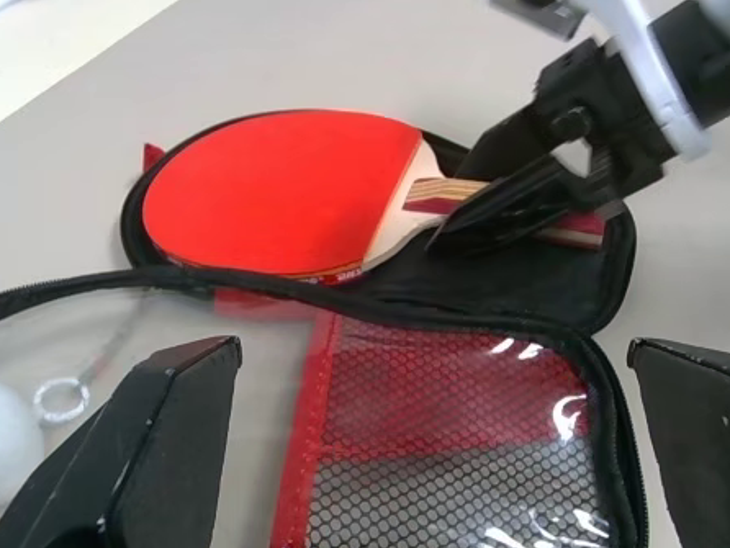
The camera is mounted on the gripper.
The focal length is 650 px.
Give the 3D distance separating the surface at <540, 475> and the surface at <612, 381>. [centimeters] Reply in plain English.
A straight line from the surface at <540, 475> to the surface at <612, 381> would be 5 cm long.
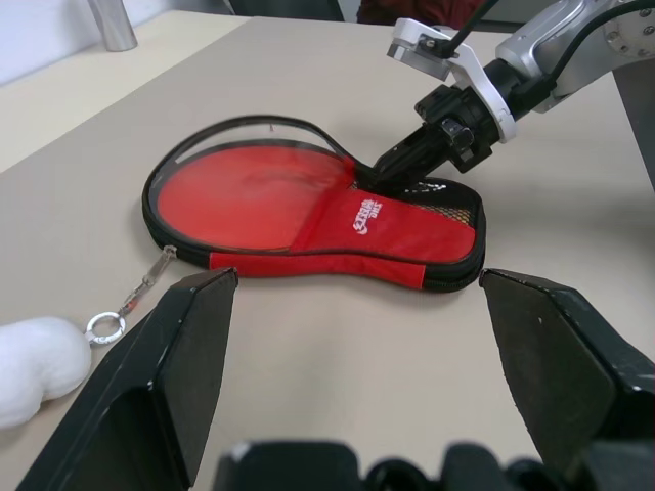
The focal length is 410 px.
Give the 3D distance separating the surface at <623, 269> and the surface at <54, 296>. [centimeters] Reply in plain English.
A straight line from the surface at <623, 269> to the surface at <54, 296> would be 40 cm long.
